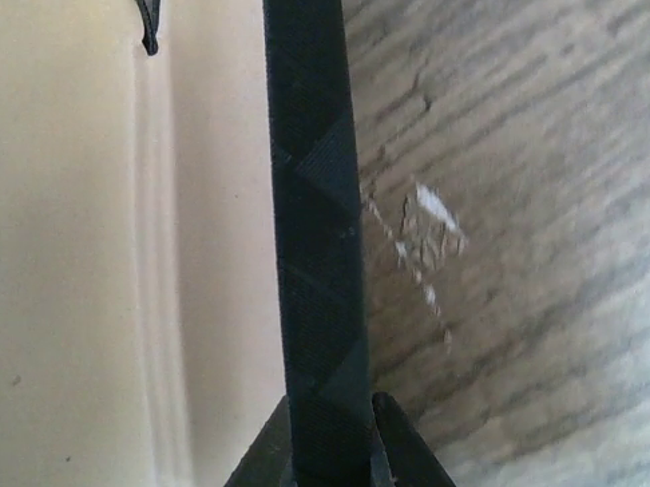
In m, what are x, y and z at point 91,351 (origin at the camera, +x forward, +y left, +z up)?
(0.122, 0.054, -0.025)

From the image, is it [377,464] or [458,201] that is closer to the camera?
[377,464]

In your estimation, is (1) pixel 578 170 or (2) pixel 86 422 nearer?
(1) pixel 578 170

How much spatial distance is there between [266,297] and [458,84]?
5.8 centimetres

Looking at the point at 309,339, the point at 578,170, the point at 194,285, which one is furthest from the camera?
the point at 194,285

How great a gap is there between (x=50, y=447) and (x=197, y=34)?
0.10m

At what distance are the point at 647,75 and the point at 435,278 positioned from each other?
0.05 m

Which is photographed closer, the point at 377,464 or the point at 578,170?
the point at 377,464

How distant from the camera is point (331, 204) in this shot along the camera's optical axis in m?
0.06

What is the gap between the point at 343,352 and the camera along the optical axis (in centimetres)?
6.6

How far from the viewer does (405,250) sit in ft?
0.35

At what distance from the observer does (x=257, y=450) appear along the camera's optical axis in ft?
0.23

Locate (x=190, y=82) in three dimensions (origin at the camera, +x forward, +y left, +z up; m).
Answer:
(0.111, 0.029, 0.034)

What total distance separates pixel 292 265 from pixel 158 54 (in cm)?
7.4

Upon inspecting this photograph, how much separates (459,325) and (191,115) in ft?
0.23

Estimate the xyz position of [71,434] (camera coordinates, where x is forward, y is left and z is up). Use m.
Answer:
(0.123, 0.059, -0.045)

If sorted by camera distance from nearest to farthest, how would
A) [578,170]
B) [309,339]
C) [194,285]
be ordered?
1. [309,339]
2. [578,170]
3. [194,285]

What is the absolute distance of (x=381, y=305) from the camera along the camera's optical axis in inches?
4.33

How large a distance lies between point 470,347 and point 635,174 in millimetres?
44

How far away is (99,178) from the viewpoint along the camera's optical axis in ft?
0.39

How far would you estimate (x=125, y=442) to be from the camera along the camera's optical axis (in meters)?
0.12

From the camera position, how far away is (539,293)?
0.10 meters

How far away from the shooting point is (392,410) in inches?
3.28
